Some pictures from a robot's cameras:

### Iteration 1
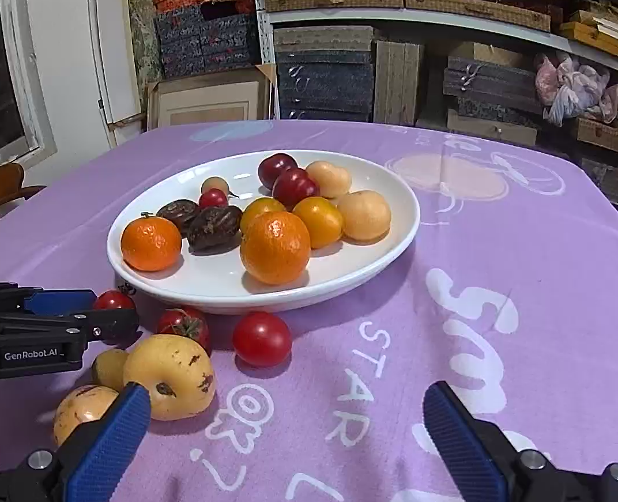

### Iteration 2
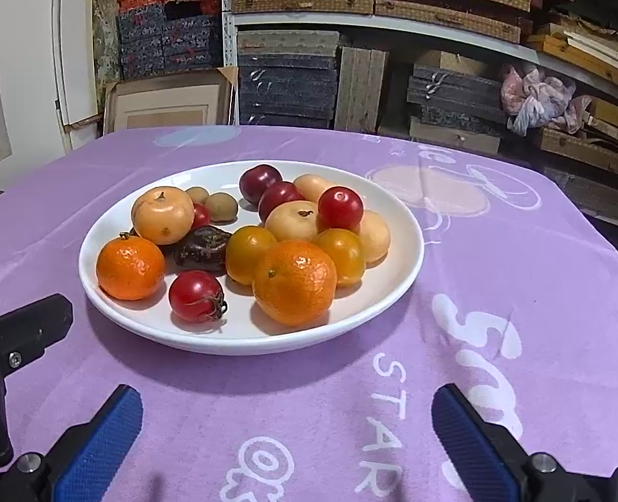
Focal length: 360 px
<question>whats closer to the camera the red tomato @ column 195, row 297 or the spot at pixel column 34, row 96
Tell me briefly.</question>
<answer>The red tomato @ column 195, row 297, it seems.</answer>
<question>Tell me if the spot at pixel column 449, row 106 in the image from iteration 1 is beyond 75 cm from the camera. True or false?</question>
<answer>true</answer>
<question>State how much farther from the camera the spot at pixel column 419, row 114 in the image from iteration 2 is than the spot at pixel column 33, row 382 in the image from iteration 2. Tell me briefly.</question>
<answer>104.9 cm more distance.</answer>
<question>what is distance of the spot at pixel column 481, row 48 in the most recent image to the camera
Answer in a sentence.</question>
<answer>Its depth is about 110.8 cm.</answer>
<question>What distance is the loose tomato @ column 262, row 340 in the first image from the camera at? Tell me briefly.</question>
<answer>Roughly 18.0 cm from the viewpoint.</answer>
